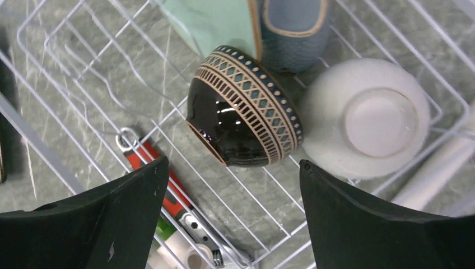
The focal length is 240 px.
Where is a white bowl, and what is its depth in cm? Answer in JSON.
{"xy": [365, 111], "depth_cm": 18.6}
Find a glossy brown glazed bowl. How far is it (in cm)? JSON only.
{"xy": [243, 120], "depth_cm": 16.7}
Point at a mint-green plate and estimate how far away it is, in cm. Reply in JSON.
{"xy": [220, 22], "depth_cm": 18.5}
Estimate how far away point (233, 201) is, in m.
0.299
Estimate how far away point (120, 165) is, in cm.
31.7
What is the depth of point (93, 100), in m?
0.287
